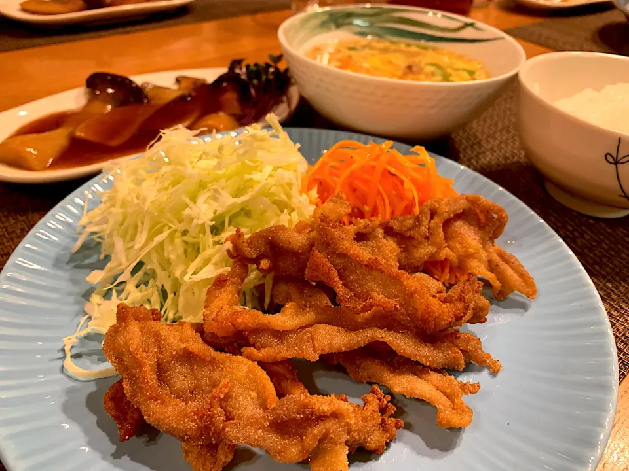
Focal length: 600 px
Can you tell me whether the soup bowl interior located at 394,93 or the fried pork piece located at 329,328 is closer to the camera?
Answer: the fried pork piece
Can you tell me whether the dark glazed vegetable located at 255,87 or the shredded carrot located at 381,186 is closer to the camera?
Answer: the shredded carrot
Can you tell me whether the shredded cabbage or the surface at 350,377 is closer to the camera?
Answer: the surface at 350,377
